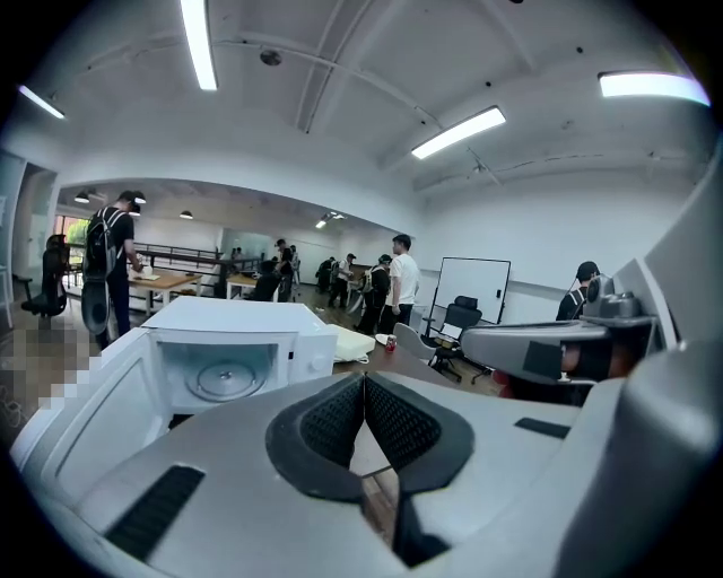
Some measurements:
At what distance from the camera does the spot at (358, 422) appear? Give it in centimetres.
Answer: Estimated at 9.4 centimetres.
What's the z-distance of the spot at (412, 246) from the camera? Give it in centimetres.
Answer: The depth is 371.3 centimetres.
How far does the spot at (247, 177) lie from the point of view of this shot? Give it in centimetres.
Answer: Depth: 205.1 centimetres.
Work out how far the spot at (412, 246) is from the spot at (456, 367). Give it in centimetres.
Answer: Somewhere around 261.2 centimetres.
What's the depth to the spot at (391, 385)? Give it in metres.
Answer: The depth is 0.090 metres.
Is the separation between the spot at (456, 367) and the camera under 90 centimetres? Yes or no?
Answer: No.
